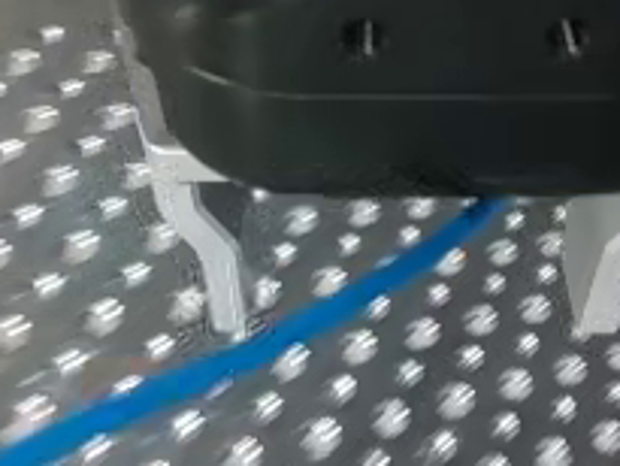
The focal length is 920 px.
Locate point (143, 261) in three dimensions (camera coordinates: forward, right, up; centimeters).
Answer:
(22.3, -4.0, -0.7)

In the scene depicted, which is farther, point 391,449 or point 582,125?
point 391,449

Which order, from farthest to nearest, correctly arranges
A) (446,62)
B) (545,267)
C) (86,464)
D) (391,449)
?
(545,267) → (391,449) → (86,464) → (446,62)

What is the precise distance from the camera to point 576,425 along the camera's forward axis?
23.7 centimetres

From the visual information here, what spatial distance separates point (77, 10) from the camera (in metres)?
0.268

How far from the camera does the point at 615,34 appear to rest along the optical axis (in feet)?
0.255

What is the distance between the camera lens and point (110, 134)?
0.244 meters

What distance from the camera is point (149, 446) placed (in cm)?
19.4

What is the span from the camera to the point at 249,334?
0.219 meters

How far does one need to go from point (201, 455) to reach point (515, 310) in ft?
0.339

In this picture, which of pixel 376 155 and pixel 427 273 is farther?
pixel 427 273

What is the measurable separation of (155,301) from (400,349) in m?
0.063

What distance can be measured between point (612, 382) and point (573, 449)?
0.029 meters

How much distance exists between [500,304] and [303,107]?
0.180 metres

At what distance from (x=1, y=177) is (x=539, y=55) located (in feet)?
0.564

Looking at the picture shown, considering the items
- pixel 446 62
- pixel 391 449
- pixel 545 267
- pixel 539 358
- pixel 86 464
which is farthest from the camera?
pixel 545 267

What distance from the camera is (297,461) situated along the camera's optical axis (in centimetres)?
20.4

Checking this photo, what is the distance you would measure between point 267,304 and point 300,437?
36 millimetres

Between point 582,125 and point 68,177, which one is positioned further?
point 68,177

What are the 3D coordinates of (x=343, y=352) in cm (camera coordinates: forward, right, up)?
(22.6, 0.8, -3.0)

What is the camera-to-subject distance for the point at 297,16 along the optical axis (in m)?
0.077

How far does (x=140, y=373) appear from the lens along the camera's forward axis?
204 millimetres

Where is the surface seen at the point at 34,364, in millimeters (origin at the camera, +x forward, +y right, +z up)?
(197, -58, -28)
